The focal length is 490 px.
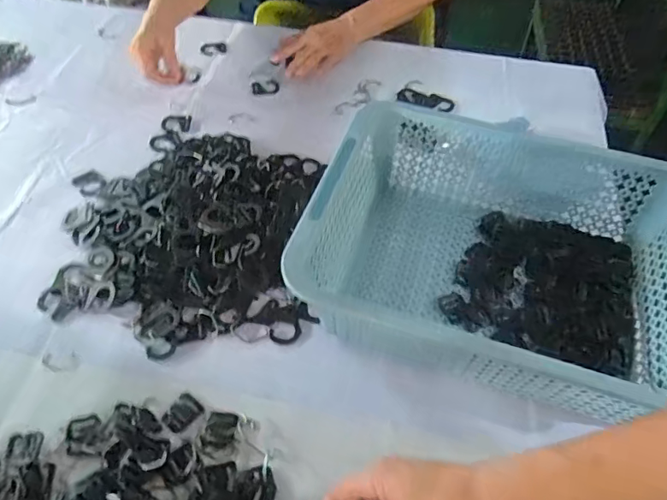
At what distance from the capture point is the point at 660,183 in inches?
21.77

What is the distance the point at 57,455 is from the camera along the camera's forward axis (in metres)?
0.455

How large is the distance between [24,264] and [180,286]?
0.657 feet

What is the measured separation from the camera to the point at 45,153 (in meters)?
0.713

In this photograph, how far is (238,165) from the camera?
0.670 meters

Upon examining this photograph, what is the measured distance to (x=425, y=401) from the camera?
49.4 cm

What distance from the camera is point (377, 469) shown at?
13.78 inches

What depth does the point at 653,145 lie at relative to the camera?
1511 millimetres

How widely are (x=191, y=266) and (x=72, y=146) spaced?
312 mm

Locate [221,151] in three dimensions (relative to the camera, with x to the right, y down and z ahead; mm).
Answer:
(-154, -134, 680)

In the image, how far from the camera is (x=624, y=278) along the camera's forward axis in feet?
1.886

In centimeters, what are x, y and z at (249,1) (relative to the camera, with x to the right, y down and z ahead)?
(-17.8, -52.4, 104.5)

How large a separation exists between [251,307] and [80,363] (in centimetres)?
18.3

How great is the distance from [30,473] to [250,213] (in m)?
0.339

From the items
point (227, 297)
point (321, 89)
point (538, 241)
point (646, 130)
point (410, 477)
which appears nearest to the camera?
point (410, 477)

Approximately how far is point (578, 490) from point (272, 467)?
255 mm

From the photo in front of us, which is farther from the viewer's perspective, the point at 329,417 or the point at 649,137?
the point at 649,137

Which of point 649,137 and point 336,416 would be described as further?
point 649,137

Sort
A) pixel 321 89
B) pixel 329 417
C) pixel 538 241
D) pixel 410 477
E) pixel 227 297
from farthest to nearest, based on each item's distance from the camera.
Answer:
pixel 321 89 → pixel 538 241 → pixel 227 297 → pixel 329 417 → pixel 410 477

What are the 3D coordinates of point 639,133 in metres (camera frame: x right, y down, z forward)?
(0.929, -0.352, 1.505)

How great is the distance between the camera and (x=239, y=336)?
534 millimetres

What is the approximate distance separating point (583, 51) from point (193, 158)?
4.509 feet
